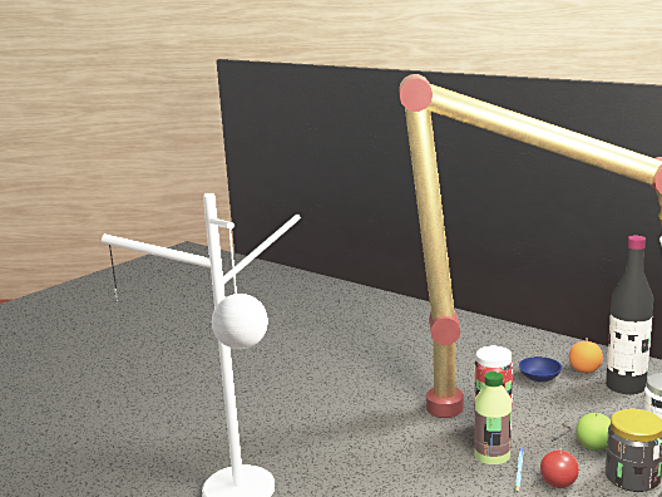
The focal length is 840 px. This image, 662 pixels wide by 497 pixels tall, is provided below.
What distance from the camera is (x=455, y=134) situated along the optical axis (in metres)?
2.117

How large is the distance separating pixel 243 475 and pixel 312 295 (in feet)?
2.688

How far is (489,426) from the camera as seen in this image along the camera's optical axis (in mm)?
1354

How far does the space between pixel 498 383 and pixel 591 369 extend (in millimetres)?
380

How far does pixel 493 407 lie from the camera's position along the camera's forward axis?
1.343 meters

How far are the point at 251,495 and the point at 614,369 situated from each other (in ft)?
2.387

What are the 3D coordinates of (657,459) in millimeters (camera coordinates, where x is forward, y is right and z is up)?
(1260, 501, -325)

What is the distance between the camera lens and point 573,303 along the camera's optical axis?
202.2 centimetres

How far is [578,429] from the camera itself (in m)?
1.389

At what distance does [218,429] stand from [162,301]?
2.252 feet

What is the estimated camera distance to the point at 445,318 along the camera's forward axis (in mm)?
1468

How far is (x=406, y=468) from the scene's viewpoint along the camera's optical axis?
1380 millimetres

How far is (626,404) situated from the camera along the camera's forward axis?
5.030ft

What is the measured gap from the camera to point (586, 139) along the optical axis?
134.0 cm

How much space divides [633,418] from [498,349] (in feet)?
0.836

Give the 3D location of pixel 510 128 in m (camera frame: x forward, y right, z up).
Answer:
(1.347, 0.290, 0.193)

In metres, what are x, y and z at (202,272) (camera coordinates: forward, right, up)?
(2.348, -0.354, -0.068)
